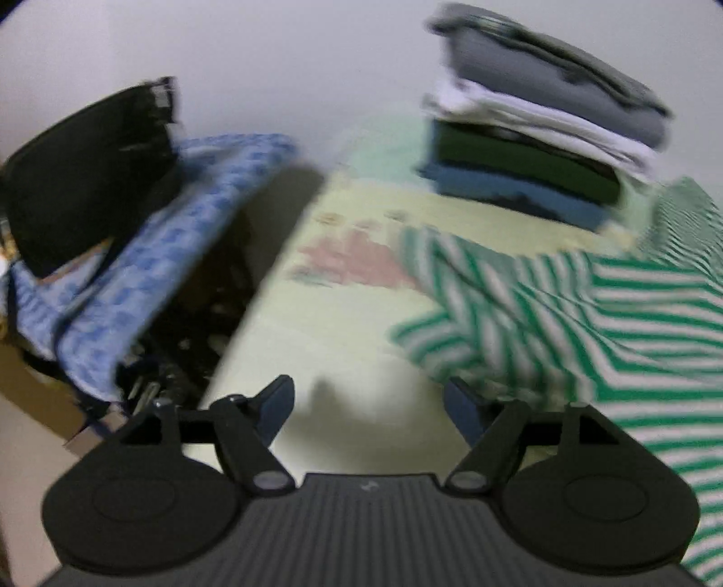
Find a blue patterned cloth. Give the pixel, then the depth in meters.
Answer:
(149, 271), 0.274 meters

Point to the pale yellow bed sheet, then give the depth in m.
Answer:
(325, 325), 0.220 m

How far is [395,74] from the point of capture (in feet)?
1.426

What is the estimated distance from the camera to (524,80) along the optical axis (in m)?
0.201

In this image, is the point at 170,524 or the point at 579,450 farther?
the point at 579,450

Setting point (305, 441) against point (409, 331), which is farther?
point (409, 331)

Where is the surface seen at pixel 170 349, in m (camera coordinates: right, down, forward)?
(-0.274, 0.064, 0.393)

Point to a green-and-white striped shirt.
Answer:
[587,307]

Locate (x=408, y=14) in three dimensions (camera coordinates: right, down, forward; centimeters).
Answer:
(5.1, -41.4, 35.2)

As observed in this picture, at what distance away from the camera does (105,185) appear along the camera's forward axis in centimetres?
26.7

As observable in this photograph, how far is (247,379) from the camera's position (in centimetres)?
19.4

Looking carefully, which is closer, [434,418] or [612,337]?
[434,418]

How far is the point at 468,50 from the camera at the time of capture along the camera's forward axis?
199 millimetres

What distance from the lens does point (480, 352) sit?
19.0cm

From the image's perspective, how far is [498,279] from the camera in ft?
0.730

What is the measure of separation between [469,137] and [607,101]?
0.134 metres

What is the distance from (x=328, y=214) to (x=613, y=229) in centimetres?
31.7

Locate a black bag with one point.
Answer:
[86, 171]

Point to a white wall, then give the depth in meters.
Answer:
(271, 67), 0.443 meters

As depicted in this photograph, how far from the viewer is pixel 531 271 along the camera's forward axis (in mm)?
245

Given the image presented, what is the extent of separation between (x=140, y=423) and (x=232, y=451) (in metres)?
0.034

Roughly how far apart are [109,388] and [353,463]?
0.717 ft
